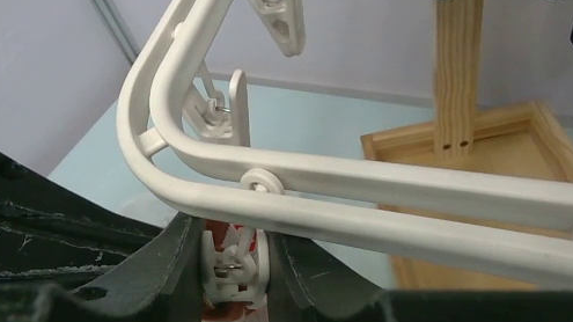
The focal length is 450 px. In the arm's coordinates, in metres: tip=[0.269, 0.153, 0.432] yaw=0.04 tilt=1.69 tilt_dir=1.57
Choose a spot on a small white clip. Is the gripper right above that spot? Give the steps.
Small white clip: pixel (278, 8)
Going straight down, the gripper lands at: (235, 207)
Offset right in the picture ≈ 0.026 m
Offset up in the picture ≈ 0.081 m
Picture right, in the arm's axes = (cos(yaw), sin(yaw)) = (cos(0.04), sin(0.04)) = (0.999, 0.040)
Picture up, in the arm's axes = (-sin(yaw), cos(yaw)) = (-0.040, 0.999)
Move = offset right × picture right + offset up × picture up = 0.026 × (0.999, 0.040) + 0.081 × (-0.040, 0.999) = (0.023, 0.082) m
Target = tip + move = (0.269, 0.153) + (0.023, 0.082) = (0.292, 0.235) m
Length of the move = √(0.023² + 0.082²) = 0.085 m
Lined up (within 0.02 m)? 0.085 ≥ 0.02, so no
